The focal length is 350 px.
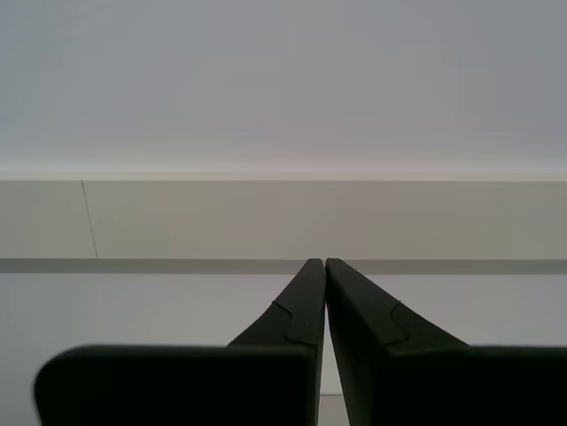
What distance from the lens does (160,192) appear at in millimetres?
455

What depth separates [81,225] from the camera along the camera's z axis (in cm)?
47.2

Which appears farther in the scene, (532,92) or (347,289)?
(532,92)

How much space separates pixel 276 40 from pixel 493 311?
0.505 metres

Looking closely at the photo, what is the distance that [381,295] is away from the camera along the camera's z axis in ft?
0.248

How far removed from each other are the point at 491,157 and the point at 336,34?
0.263m

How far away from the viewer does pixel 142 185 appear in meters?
0.452

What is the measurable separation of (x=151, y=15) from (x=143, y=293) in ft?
1.254

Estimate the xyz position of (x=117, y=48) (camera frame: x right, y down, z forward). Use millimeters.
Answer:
(-206, -203, 421)

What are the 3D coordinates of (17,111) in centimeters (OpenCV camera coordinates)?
(-34.8, -13.3, 44.7)

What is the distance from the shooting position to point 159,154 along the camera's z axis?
0.464 meters

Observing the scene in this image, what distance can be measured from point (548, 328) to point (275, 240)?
1.498ft

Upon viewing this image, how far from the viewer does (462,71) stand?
431 millimetres

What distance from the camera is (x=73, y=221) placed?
0.470 meters

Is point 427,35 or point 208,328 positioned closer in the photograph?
point 427,35

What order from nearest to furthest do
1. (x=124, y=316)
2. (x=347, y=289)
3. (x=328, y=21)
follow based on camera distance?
(x=347, y=289) < (x=328, y=21) < (x=124, y=316)

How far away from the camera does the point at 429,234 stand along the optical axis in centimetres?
47.3

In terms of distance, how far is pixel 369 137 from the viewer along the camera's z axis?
45.6 cm

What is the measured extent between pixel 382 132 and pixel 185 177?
266mm

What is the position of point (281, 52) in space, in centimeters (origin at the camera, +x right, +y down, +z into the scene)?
(-0.5, -19.8, 42.3)

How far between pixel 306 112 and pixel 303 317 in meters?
0.411

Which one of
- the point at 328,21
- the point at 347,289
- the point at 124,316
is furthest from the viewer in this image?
the point at 124,316
